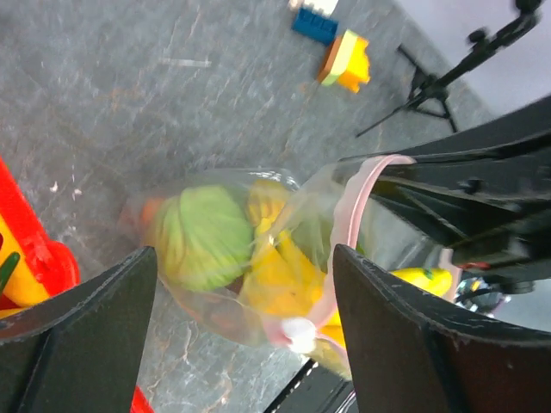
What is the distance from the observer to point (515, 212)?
6.75 inches

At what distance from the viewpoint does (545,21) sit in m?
0.554

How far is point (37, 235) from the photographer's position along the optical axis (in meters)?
0.179

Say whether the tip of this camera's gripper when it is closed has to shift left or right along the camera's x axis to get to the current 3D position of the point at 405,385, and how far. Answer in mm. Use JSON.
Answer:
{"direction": "right", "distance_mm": 41}

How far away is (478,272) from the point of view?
0.695ft

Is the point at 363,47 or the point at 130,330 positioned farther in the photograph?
the point at 363,47

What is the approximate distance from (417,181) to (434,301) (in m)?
0.108

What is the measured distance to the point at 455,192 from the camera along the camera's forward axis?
0.176 m

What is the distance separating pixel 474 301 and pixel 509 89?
0.360 meters

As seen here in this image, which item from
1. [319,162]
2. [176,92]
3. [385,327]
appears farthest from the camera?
[319,162]

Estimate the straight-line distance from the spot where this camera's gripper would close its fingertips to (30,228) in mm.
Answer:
118

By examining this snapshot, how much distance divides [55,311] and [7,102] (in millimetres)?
437

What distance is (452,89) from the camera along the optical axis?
63.5cm

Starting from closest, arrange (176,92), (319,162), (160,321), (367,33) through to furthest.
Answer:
(160,321) < (176,92) < (319,162) < (367,33)

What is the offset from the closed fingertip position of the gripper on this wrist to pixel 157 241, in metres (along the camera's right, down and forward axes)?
(-0.094, 0.012, 0.179)

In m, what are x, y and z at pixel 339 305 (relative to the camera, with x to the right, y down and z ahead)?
(0.023, 0.036, 0.137)

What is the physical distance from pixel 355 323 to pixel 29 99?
0.457 m

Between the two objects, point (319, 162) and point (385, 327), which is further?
point (319, 162)

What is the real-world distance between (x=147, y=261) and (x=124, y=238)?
31.1 cm

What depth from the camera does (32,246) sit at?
0.580 feet

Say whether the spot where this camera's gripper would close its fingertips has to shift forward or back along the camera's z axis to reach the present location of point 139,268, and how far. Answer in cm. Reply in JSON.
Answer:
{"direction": "back", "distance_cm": 2.8}

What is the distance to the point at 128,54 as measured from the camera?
1.520 feet

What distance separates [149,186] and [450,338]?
0.416 m

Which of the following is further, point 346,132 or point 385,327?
point 346,132

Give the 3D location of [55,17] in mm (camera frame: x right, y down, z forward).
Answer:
(-275, -236, 442)

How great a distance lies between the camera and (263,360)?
43.6cm

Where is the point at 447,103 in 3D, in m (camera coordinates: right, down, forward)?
(0.265, -0.160, 0.596)
